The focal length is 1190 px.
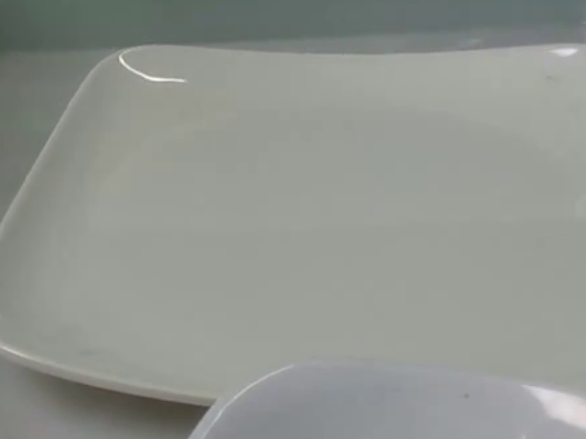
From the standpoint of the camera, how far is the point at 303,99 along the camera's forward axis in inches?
21.67

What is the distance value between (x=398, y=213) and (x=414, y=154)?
4.7cm

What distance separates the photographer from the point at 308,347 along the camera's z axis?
0.395 m

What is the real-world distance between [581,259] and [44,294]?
193 mm

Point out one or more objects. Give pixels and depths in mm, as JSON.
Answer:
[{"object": "dish", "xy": [433, 402], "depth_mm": 324}, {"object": "plate", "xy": [353, 218], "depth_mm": 463}]

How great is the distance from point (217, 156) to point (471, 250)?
0.123 metres

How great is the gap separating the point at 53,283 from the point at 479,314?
152 mm

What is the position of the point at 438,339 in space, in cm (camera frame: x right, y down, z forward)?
(4.8, 3.9, 39.8)

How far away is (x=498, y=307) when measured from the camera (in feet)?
1.354

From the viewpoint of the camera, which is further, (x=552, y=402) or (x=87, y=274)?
(x=87, y=274)

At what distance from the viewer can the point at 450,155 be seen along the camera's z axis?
1.652 ft

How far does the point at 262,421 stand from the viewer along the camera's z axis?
1.045 ft

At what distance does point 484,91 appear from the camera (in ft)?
1.773

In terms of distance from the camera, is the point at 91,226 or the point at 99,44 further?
the point at 99,44

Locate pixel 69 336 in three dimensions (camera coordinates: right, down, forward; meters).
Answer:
(-0.077, 0.040, 0.405)

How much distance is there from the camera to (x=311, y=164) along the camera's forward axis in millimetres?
500

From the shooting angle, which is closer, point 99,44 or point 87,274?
point 87,274

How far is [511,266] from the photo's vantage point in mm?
433
